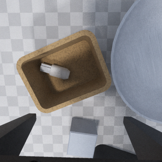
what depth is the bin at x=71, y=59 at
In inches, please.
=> 7.6 inches.
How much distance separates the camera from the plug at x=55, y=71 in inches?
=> 7.3 inches.
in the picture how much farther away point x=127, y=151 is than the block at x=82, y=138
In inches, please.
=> 2.0 inches.
